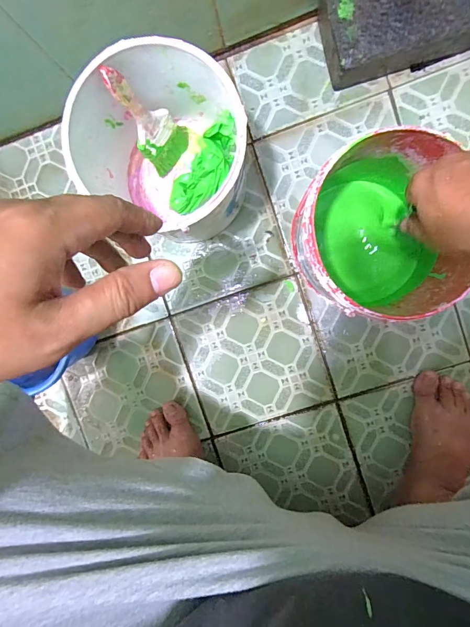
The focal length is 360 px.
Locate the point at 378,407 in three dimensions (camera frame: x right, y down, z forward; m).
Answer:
(0.220, 0.145, 0.556)

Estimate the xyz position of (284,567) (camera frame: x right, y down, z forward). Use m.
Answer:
(0.037, 0.188, 0.269)

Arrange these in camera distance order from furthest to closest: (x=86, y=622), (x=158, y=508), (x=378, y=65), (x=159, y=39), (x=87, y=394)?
(x=87, y=394), (x=378, y=65), (x=159, y=39), (x=158, y=508), (x=86, y=622)

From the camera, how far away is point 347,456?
1.862 feet

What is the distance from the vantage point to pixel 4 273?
13.5 cm

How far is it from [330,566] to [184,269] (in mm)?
409

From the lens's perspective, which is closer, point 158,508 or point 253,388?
point 158,508

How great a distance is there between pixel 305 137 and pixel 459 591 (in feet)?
1.737

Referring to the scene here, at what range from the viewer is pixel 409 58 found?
0.467 metres

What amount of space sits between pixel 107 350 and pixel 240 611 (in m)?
0.427

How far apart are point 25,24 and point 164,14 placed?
0.487ft

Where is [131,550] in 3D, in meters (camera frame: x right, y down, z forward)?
(-0.073, 0.168, 0.257)

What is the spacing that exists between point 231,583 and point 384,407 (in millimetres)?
379

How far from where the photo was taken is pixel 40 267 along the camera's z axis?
5.72 inches

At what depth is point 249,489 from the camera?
415 millimetres

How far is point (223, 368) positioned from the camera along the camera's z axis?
22.49 inches

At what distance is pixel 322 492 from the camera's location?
581mm

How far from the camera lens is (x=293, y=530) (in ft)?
1.096

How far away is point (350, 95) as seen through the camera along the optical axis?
0.520m

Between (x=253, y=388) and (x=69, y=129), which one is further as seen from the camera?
(x=253, y=388)

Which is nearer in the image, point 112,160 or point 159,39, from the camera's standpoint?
point 159,39

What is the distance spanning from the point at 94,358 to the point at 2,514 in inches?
14.57

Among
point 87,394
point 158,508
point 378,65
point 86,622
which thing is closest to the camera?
point 86,622
